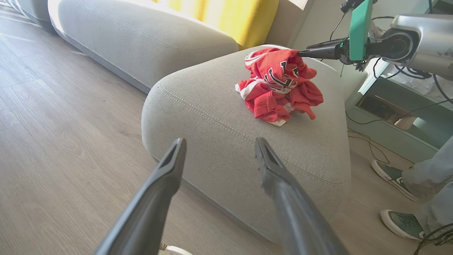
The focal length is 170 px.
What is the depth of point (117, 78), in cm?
98.5
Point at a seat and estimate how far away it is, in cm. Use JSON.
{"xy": [212, 106], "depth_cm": 40.9}
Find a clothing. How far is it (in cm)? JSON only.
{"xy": [279, 85], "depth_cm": 36.4}
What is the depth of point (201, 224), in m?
0.52
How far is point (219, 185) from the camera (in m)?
0.43
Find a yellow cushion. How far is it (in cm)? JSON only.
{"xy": [240, 17], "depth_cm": 102.1}
